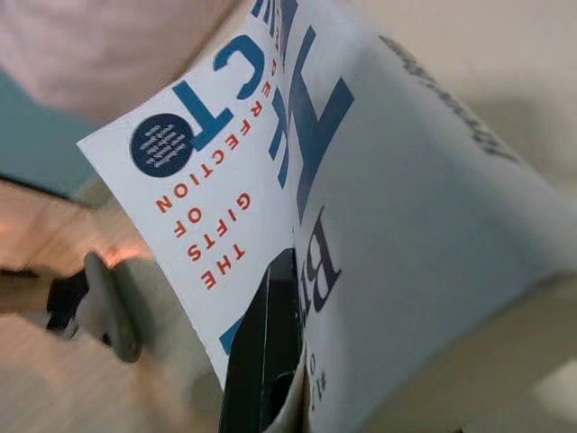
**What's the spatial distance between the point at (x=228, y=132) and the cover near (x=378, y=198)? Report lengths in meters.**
0.099 m

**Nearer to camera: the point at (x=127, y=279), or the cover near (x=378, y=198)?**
The cover near (x=378, y=198)

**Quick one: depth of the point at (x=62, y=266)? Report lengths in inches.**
34.6 in

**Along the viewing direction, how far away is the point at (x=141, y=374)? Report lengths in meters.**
0.712 m

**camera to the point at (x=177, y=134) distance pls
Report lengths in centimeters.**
14.1 cm

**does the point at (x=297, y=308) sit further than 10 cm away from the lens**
Nope

